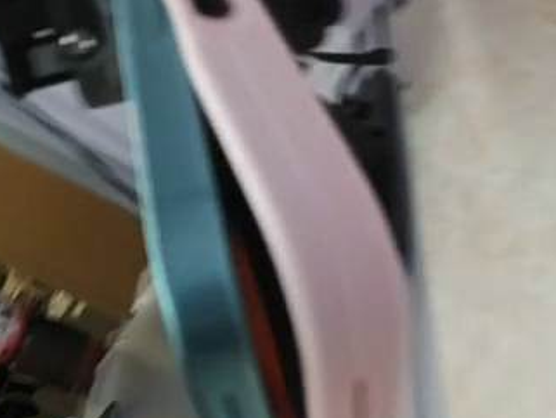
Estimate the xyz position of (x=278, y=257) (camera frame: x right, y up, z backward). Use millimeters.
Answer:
(0, -5, -85)

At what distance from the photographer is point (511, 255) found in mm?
390

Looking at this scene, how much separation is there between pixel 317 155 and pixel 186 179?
0.045 ft

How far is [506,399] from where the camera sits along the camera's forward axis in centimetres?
34.4

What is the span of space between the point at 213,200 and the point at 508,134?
378 millimetres

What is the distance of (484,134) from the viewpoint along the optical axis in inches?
18.48

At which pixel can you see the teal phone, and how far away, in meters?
[182,267], 0.086 meters

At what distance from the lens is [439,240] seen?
0.46m

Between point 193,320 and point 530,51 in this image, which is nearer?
point 193,320

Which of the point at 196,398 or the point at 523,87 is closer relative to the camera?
the point at 196,398

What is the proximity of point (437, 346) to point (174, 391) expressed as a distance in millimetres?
354

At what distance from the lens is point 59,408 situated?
11.078ft

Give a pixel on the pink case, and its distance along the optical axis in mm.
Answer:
[291, 179], 88 mm

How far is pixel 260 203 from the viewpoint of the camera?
8.7 centimetres

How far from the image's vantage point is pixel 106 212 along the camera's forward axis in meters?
1.68

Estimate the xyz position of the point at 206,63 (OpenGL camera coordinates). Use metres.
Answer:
(-0.008, 0.016, -0.098)

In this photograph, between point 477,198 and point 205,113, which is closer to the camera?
point 205,113

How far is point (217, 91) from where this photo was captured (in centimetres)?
9.5
